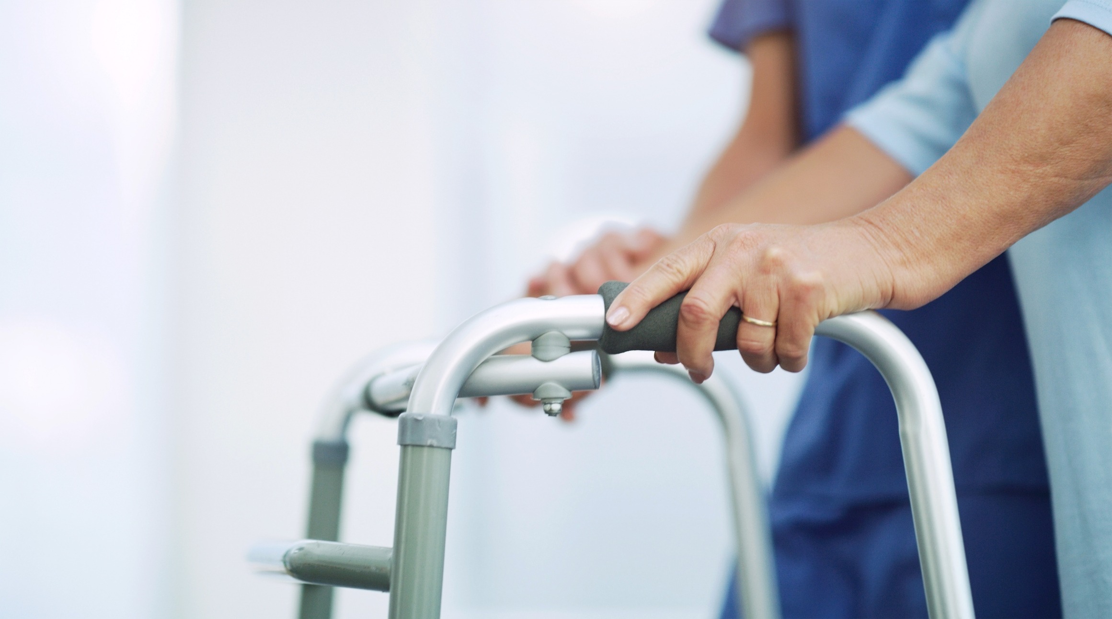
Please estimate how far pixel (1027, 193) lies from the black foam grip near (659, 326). 19.5 cm.
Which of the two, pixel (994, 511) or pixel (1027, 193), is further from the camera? Pixel (994, 511).
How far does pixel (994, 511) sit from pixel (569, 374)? 38.9 cm.
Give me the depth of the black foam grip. 49.2 cm.
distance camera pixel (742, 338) 49.4 cm.
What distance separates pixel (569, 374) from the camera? 51.1 cm.
